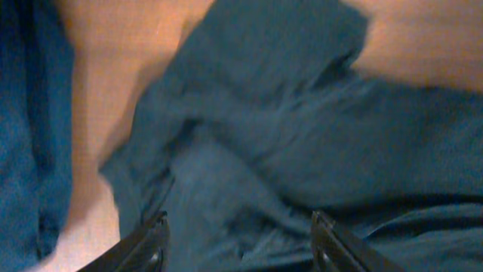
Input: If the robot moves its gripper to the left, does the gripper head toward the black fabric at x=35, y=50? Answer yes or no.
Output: Yes
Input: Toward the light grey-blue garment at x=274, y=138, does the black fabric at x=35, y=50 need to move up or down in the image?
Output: Down
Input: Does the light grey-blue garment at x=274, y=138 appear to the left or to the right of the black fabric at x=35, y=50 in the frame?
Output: Right
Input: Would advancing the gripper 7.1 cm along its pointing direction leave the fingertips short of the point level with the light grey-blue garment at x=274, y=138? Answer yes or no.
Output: Yes
